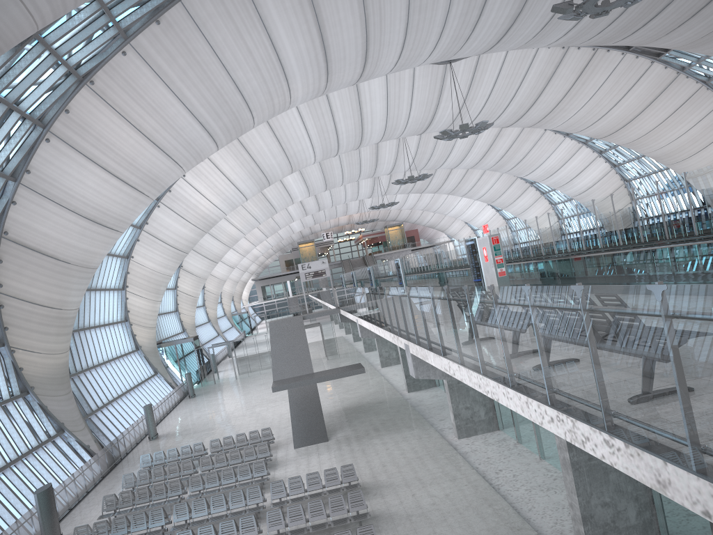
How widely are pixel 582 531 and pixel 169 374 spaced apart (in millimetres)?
40465

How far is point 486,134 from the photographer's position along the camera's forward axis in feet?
205

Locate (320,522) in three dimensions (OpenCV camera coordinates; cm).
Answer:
(-98, 695, 1686)

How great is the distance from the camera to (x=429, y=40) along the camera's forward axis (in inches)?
1166

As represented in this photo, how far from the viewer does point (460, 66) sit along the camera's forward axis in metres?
42.1

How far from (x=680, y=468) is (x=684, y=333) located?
2.78 feet

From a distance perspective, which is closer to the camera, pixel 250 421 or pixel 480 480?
pixel 480 480

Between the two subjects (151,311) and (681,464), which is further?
(151,311)

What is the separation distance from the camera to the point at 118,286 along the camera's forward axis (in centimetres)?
4163

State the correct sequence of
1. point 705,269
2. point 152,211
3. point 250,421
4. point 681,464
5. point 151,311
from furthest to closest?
point 151,311 > point 152,211 > point 250,421 > point 705,269 > point 681,464

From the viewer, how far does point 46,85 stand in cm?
2073

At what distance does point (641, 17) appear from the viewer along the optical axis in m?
31.1

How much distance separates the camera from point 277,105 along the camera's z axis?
1180 inches

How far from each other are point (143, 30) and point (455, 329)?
61.5ft

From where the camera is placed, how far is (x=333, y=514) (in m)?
15.9

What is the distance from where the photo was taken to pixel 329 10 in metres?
24.9

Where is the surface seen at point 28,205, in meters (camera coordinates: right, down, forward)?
(-12.75, -2.39, 23.98)

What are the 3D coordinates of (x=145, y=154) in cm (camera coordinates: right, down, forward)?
(-896, -478, 2626)

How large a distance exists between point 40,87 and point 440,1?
645 inches

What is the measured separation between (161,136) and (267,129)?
53.0ft

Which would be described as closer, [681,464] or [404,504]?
[681,464]

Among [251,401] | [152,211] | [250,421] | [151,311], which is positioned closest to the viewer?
[250,421]

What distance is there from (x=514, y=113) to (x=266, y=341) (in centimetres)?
2699
